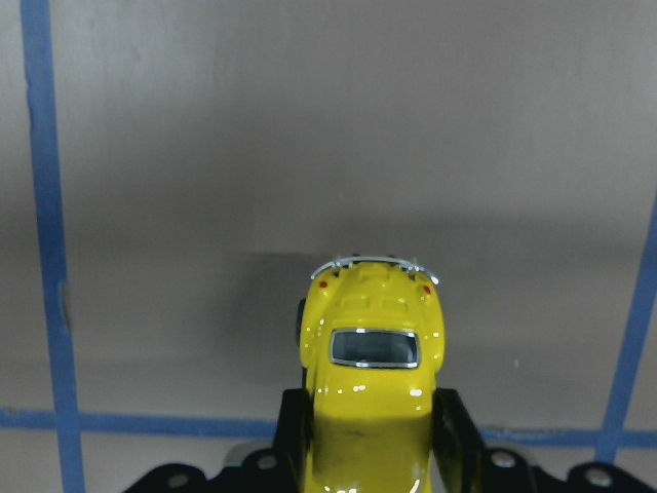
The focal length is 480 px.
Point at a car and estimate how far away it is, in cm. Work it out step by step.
Pixel: (371, 329)
Edge pixels: (305, 374), (435, 374)
Apparent size = 435 - 305 = 130 px
True size: about 3.9 cm
Depth = focal length * true size / apparent size = 480 * 3.9 / 130 = 14.4 cm
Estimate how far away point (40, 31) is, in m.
0.17
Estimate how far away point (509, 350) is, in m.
0.20
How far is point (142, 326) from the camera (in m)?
0.20
